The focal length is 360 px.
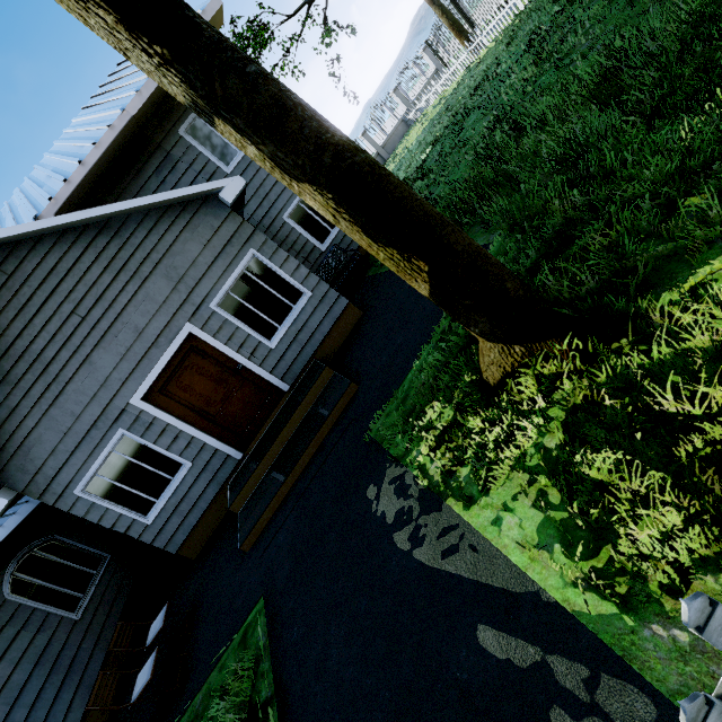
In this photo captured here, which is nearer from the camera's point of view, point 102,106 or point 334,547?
point 334,547

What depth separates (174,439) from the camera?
6.74m

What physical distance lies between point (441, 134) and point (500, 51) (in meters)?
3.66

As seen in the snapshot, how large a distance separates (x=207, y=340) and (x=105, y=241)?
223 centimetres

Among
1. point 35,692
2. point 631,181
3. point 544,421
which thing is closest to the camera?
point 544,421

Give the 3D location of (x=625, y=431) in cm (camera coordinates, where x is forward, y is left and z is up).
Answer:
(213, -156, -42)

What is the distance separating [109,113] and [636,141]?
1048 centimetres

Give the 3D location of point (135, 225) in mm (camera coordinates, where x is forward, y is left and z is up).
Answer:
(6121, 3816, 2305)

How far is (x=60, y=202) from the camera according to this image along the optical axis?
25.0 ft

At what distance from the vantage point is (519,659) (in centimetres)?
196

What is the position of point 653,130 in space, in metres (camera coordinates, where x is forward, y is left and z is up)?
(3.50, -2.84, 2.24)

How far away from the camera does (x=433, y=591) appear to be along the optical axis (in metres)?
2.58

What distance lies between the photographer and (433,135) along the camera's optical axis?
13156 millimetres

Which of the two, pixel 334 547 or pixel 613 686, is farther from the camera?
pixel 334 547

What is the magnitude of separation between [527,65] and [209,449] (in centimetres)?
1098

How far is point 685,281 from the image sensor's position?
87.4 inches

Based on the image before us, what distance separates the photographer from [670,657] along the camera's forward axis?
1561 millimetres

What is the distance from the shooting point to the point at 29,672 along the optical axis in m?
5.86

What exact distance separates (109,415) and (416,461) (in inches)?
224

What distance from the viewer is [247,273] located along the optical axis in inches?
268

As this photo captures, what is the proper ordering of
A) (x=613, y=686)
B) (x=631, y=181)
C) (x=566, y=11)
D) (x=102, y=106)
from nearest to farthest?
(x=613, y=686)
(x=631, y=181)
(x=566, y=11)
(x=102, y=106)

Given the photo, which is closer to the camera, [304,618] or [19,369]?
[304,618]

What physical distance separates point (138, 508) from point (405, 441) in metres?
5.79
